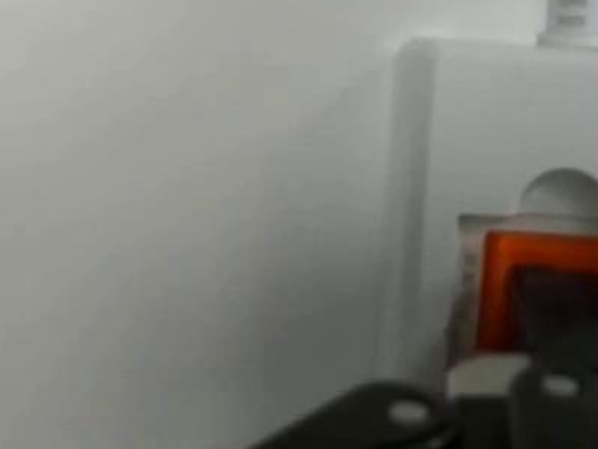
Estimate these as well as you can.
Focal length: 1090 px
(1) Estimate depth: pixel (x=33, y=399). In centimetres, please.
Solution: 20.8 centimeters
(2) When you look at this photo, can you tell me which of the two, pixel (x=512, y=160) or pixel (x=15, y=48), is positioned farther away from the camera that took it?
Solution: Pixel (x=15, y=48)
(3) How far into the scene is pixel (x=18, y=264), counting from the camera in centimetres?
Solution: 20.4 centimeters
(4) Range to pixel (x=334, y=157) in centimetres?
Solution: 20.2 centimeters
